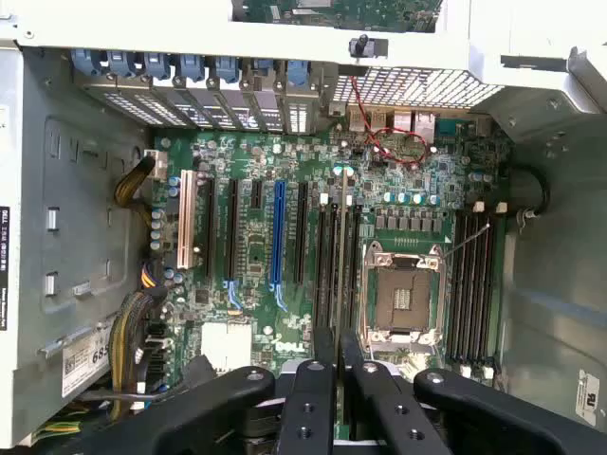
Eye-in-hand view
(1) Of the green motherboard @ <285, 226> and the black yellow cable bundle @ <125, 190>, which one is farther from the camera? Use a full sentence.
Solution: Of the black yellow cable bundle @ <125, 190> and the green motherboard @ <285, 226>, the one sitting further away is the green motherboard.
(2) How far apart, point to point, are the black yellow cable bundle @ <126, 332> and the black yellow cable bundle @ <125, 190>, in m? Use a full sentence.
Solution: The estimated distance from the black yellow cable bundle @ <125, 190> to the black yellow cable bundle @ <126, 332> is 0.099 meters.
